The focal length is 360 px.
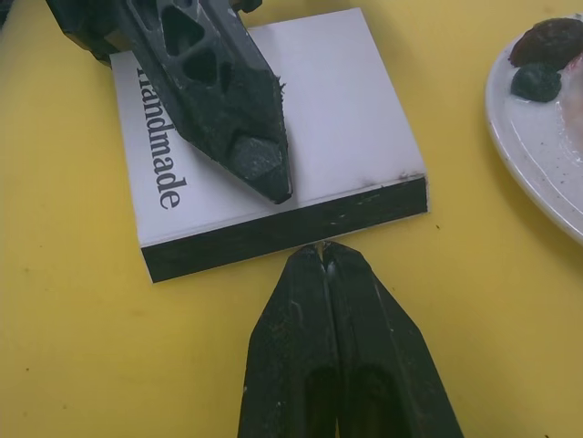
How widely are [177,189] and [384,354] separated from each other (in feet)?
0.228

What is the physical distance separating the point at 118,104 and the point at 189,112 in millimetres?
39

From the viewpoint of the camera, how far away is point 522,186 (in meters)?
0.108

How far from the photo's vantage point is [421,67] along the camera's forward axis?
0.145m

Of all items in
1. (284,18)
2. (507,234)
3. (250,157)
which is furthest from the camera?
(284,18)

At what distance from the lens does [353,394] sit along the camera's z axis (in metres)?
0.061

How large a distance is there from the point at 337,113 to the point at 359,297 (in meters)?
0.062

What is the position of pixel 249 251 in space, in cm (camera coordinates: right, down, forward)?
(-1.2, 1.0, 10.2)

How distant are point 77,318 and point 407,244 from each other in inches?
3.80

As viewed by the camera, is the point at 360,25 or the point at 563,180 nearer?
the point at 563,180

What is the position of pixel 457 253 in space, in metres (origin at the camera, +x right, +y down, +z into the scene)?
(0.050, 0.011, 0.107)

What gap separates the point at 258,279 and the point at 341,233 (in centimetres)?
2.7

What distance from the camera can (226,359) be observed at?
93 mm

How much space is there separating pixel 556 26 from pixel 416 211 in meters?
0.073

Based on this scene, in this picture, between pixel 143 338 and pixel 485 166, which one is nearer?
pixel 143 338

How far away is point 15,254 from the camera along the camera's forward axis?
0.107 m

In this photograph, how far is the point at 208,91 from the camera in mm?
85

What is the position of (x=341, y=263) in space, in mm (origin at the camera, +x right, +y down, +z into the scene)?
(11, 11, 82)

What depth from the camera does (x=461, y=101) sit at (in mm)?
136

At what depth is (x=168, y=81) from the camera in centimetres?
8.6

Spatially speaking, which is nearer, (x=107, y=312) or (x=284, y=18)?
(x=107, y=312)

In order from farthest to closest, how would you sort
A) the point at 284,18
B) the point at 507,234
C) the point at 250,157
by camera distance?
the point at 284,18
the point at 507,234
the point at 250,157

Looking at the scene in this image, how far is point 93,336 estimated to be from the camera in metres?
0.096
